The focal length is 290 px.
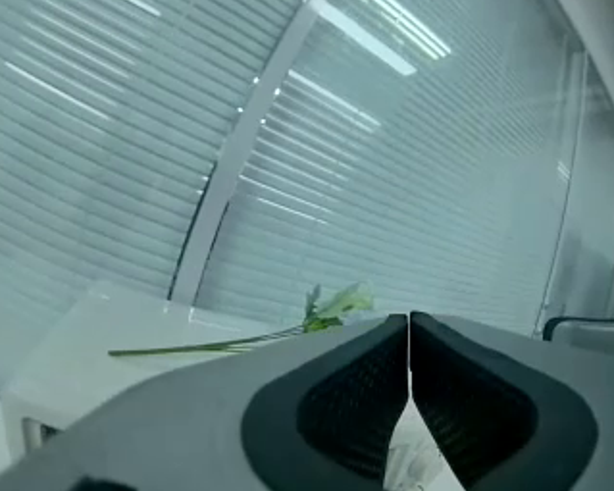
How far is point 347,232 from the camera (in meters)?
0.51

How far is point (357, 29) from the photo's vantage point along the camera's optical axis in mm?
416

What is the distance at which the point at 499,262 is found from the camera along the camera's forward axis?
68.6 centimetres

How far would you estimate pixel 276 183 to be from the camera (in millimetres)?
446

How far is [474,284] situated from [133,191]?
726mm

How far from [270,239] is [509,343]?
1.348 ft

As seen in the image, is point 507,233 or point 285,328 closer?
point 285,328

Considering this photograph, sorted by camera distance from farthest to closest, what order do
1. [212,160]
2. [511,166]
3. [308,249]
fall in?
[511,166] > [308,249] > [212,160]

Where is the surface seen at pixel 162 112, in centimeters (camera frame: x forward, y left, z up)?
(37.0, 20.5, 16.7)

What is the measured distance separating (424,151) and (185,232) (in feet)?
1.47

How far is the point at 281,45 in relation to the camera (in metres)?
0.39

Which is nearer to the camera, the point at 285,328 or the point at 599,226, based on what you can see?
the point at 285,328

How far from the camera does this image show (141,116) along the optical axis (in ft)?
1.19

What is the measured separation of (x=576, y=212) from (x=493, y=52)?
2.529ft

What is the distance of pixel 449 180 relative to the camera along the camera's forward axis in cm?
56.1

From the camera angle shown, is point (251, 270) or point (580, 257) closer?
point (251, 270)

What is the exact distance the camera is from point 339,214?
494 mm

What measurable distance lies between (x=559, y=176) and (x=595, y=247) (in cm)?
60.8

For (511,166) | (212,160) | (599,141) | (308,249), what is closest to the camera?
(212,160)

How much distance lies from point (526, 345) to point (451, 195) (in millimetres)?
579

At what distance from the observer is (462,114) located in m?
0.54

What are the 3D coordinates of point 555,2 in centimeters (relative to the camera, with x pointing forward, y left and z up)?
(57.0, -89.6, 89.6)

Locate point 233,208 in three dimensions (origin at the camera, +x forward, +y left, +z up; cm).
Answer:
(43.4, 10.7, 5.0)
